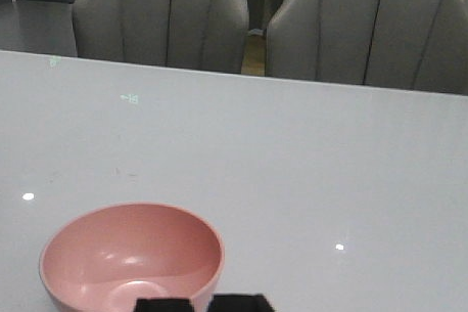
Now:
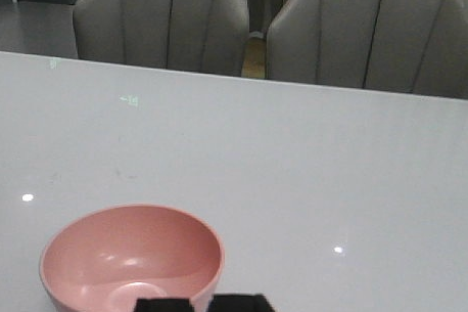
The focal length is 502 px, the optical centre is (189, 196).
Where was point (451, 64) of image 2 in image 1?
[451, 60]
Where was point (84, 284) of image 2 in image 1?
[84, 283]
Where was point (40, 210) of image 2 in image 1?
[40, 209]
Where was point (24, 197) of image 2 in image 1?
[24, 197]
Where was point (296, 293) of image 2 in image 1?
[297, 290]
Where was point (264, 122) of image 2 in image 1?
[264, 119]
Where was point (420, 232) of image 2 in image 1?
[421, 229]
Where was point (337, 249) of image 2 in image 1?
[338, 246]
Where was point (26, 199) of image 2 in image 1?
[26, 199]
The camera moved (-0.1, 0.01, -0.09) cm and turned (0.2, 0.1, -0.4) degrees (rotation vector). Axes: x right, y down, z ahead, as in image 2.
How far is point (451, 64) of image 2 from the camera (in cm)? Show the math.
In image 1: (451, 60)
Lens distortion: small
With the camera's turn undone = (451, 60) rotated by (-0.2, -0.1, 0.4) degrees = (451, 64)
Shift in x = 451 − 451 = 0 px, too small to triangulate
Depth by eye ≈ 109.2 cm
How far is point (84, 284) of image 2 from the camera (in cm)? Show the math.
In image 1: (84, 283)
Lens distortion: small
With the camera's turn undone = (84, 283) rotated by (-0.2, -0.1, 0.4) degrees = (82, 284)
Shift in x = 82 − 84 = -2 px, too small to triangulate
Depth by eye ≈ 39.9 cm
